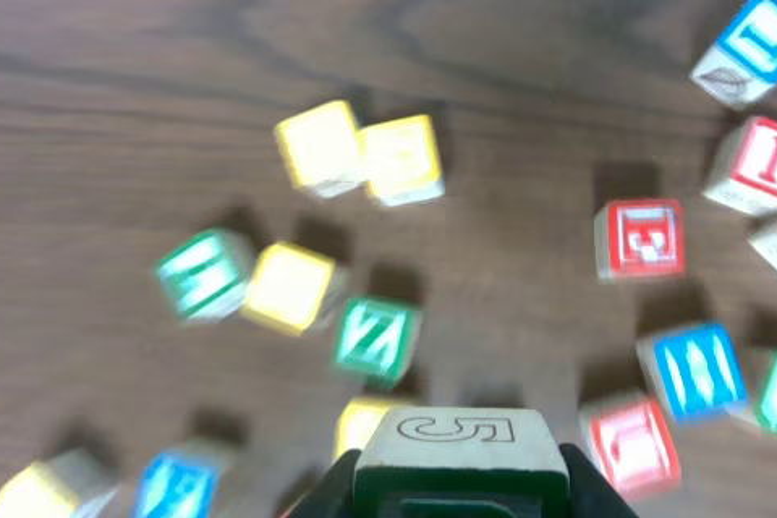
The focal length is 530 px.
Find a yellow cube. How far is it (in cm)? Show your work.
Location: (403, 167)
Edges: (365, 167), (437, 154)
Size in pixels = sqrt((437 - 365)^2 + (167 - 154)^2) = 73 px
Real size ≈ 3.2 cm
Depth = focal length * real size / size in pixels = 530 * 3.2 / 73 = 23.2 cm
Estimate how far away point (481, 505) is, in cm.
7.1
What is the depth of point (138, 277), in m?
0.27
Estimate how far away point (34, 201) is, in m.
0.28
